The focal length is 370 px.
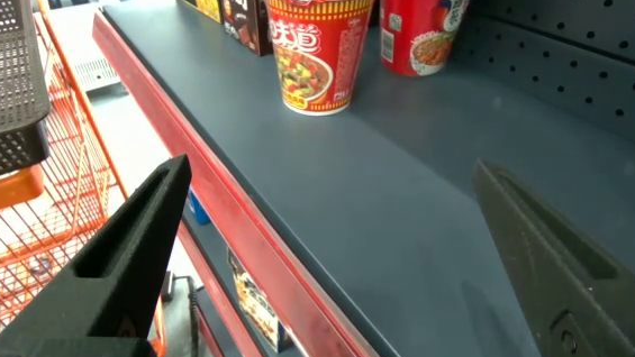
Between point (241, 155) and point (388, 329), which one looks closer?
point (388, 329)

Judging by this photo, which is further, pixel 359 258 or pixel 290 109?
pixel 290 109

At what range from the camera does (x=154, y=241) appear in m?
0.092

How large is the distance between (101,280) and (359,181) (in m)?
0.254

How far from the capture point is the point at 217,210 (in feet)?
1.119

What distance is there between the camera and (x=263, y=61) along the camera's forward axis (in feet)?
1.510

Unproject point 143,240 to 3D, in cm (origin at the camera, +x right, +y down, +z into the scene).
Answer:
(-4.1, 1.5, 8.6)

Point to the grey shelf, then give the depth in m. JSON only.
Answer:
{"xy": [400, 202], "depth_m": 0.298}

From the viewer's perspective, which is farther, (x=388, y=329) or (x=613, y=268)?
(x=388, y=329)

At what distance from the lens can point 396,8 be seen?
39.2 cm

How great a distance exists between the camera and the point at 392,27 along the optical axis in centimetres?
40.9

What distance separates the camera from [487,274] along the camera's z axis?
0.253m

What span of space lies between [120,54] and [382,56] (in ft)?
1.125

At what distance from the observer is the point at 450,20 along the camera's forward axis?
0.390 m

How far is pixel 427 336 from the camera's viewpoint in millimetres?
224

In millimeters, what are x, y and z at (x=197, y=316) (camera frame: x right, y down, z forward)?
(-333, 381, 1010)

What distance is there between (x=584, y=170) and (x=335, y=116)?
22.8cm

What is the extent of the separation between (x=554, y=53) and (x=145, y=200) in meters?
0.410

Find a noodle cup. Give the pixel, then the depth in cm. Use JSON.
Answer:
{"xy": [309, 45], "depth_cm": 32.6}
